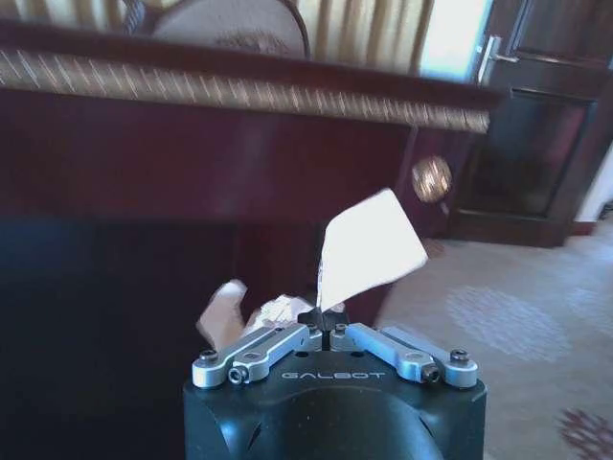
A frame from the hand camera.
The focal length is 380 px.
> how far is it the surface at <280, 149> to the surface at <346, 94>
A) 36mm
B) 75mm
B
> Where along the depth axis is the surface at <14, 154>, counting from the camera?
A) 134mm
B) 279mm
B
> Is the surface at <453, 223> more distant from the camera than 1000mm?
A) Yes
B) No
A
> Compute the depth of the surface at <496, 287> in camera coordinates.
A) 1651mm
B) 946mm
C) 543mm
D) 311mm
A
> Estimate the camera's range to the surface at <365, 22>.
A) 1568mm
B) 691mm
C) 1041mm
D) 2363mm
D
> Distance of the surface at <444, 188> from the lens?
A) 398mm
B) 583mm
A
